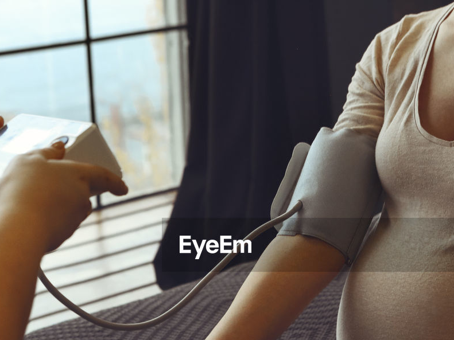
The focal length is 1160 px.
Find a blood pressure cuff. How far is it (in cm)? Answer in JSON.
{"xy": [331, 190], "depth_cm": 134.3}
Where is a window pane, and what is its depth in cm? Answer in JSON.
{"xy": [141, 108], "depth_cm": 338.0}
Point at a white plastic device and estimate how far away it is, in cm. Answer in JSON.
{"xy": [24, 140], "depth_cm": 117.8}
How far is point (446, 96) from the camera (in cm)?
134.1
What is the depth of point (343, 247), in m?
1.368
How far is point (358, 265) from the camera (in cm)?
137.5
